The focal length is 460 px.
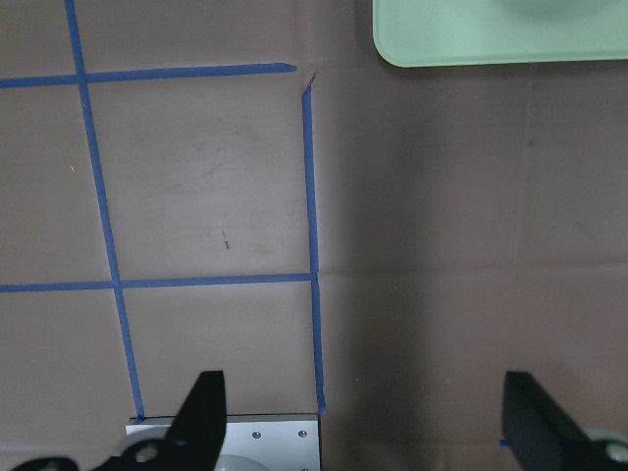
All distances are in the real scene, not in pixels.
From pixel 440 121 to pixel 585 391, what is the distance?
40.1 centimetres

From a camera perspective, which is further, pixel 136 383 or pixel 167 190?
pixel 136 383

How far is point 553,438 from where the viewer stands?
10.4cm

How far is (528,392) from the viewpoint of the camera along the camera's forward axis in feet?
0.400

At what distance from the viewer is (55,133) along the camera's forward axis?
0.506m

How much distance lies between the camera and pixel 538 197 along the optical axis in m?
0.523

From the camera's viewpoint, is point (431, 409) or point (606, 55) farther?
point (431, 409)

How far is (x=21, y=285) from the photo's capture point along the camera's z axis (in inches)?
21.93

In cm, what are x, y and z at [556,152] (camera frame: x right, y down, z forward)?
(26.0, -9.1, 50.9)

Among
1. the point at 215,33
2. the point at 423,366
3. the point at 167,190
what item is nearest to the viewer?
the point at 215,33

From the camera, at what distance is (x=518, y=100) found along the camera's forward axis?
1.620ft

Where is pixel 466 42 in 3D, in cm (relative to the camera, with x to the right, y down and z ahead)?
(15.0, -20.0, 47.7)

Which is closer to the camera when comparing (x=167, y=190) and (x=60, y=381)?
(x=167, y=190)

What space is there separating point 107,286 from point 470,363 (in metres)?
0.461

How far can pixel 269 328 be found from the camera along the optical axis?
0.570m

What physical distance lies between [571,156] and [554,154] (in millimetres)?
19

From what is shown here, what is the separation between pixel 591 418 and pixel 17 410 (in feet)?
2.501

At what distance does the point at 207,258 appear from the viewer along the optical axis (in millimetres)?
545

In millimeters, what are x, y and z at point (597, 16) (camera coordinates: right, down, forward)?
(282, -225, 469)

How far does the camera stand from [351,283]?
1.814ft

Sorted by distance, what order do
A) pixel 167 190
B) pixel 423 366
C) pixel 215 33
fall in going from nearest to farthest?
pixel 215 33
pixel 167 190
pixel 423 366

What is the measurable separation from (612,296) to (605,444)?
546 mm

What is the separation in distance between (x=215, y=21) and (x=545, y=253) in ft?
1.479
